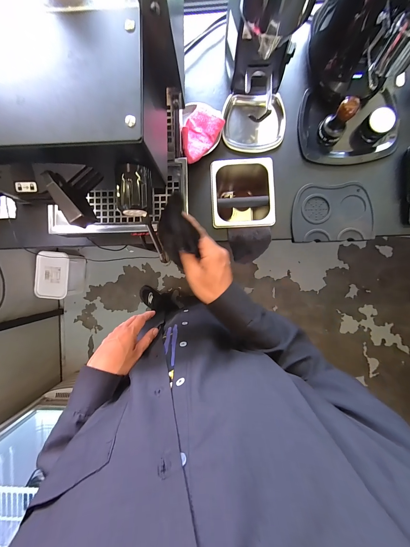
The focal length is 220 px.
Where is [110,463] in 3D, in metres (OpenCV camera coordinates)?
(-0.084, 0.169, 0.194)

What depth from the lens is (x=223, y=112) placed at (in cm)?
55.5

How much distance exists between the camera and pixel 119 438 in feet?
0.71

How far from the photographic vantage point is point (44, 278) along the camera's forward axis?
4.463 ft

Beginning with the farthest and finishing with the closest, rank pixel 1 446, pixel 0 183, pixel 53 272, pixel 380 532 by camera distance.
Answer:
pixel 53 272 → pixel 1 446 → pixel 0 183 → pixel 380 532

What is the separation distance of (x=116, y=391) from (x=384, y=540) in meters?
0.35

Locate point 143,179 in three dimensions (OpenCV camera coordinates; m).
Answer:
(-0.075, -0.115, 0.265)

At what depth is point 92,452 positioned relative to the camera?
0.697ft

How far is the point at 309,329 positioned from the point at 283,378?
139.9 cm

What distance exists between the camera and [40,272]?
1358mm

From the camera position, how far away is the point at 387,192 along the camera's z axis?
1.798 feet

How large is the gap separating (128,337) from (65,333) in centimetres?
146.2

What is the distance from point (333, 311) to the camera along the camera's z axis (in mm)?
1468

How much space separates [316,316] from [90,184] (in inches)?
61.26

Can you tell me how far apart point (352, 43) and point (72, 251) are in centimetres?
169.8

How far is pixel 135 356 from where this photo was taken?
40.5 centimetres

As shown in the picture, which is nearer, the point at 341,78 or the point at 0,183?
the point at 0,183

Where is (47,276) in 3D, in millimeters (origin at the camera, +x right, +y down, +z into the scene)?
(-980, 19, 1351)

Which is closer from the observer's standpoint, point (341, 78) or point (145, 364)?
point (145, 364)

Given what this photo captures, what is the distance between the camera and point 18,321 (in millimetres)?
1199

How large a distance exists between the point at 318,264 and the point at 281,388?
1.37 metres

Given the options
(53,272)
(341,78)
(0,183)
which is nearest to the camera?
(0,183)

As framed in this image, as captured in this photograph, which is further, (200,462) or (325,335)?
(325,335)
